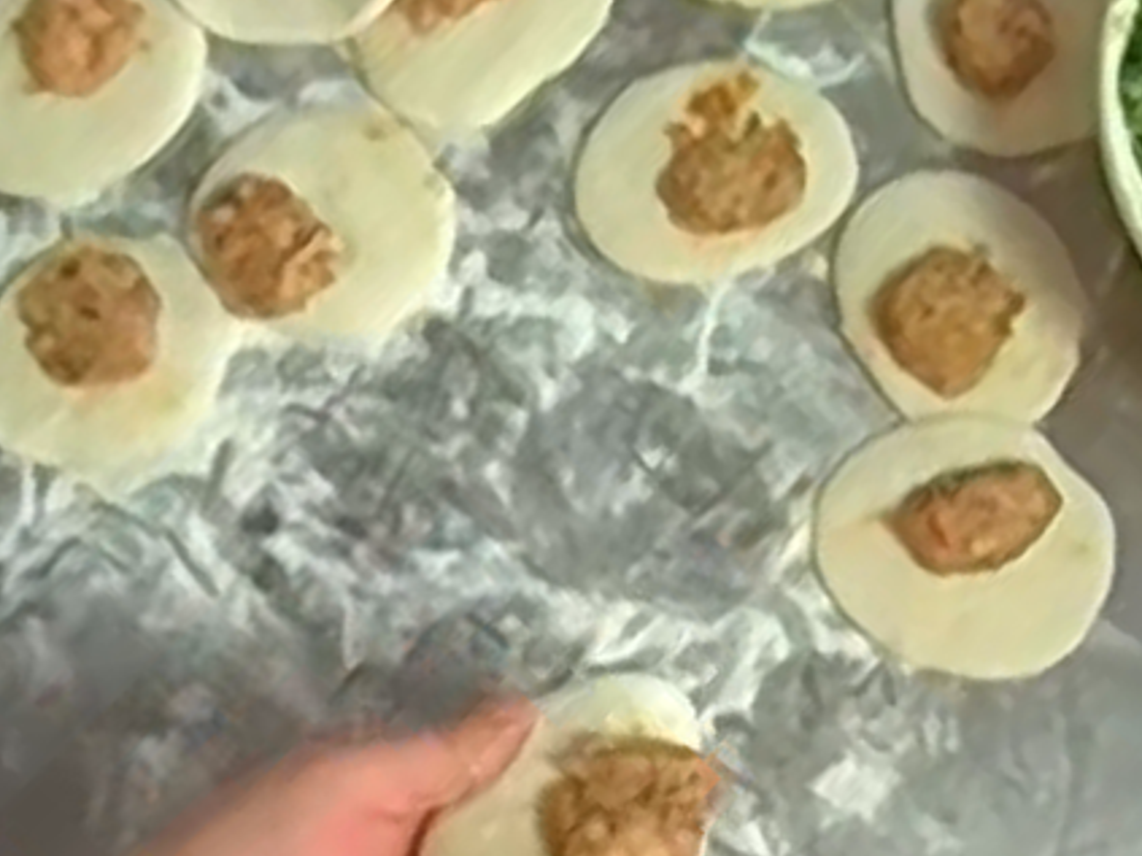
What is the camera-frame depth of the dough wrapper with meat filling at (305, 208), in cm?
66.3
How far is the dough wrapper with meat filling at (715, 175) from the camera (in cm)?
67.5
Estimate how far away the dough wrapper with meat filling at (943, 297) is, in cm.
66.5
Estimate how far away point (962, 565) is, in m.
0.638
